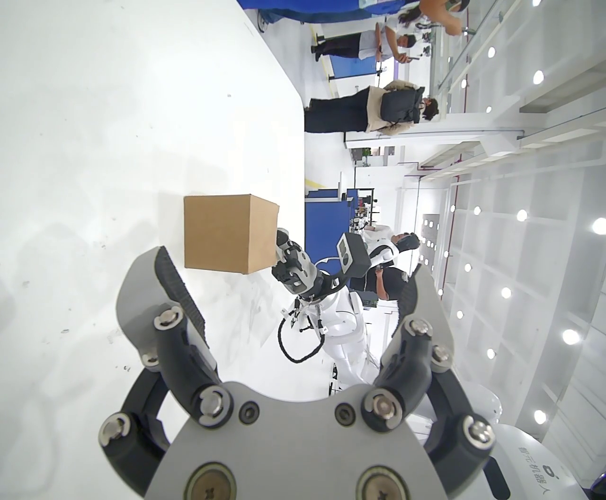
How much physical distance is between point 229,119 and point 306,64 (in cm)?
372.5

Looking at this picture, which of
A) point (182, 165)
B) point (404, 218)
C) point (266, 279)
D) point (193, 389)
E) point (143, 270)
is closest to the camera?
point (193, 389)

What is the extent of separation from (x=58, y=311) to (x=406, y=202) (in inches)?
300.19

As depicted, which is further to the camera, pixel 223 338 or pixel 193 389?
pixel 223 338

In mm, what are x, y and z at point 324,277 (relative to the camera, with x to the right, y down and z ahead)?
(52, 39, 404)

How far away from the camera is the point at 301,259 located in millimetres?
372

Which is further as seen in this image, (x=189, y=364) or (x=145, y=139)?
(x=145, y=139)

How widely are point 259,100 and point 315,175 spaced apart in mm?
3661

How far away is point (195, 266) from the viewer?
0.834 feet

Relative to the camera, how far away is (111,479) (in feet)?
0.558

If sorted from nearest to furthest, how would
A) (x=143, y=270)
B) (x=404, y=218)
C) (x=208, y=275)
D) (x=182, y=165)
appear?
(x=143, y=270) < (x=182, y=165) < (x=208, y=275) < (x=404, y=218)

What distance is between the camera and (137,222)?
0.639 feet

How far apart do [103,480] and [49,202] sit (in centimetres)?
22.2

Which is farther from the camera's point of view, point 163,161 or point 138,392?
point 163,161

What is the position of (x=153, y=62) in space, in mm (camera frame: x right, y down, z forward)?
(-130, -178, 194)

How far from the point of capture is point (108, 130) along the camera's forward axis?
6.44 inches

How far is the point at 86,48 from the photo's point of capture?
0.456 ft

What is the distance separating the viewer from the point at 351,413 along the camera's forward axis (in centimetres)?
5.7

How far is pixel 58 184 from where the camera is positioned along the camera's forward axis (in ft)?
0.446

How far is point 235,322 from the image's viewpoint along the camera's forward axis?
36.9 cm

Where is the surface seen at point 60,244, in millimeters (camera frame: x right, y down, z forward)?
(-155, -8, 140)

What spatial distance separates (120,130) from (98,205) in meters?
0.064

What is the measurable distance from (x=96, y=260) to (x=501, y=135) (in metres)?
7.112
